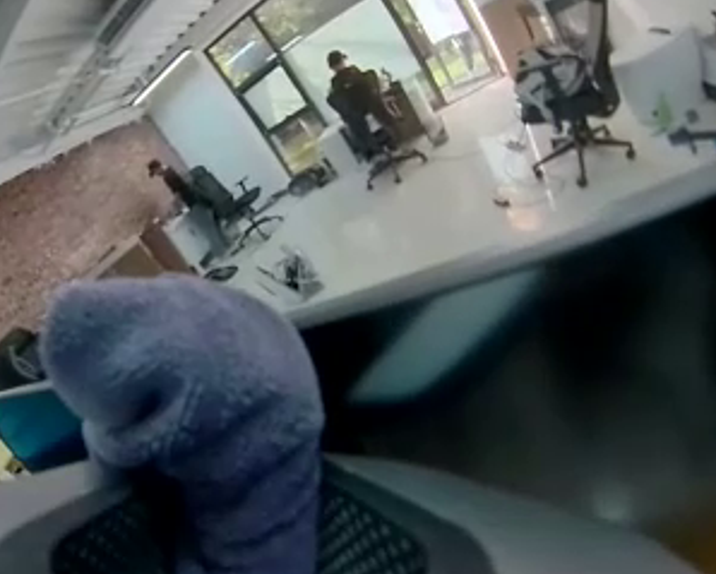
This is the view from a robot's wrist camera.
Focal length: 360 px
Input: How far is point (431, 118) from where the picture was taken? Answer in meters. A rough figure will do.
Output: approx. 3.86 meters
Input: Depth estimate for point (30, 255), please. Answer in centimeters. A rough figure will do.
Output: approx. 269 centimeters
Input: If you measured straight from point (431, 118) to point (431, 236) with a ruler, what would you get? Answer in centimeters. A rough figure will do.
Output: approx. 210 centimeters
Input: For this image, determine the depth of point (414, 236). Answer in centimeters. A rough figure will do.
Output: approx. 252 centimeters
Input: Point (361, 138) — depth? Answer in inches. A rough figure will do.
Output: approx. 126 inches
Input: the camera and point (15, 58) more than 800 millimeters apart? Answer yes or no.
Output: yes
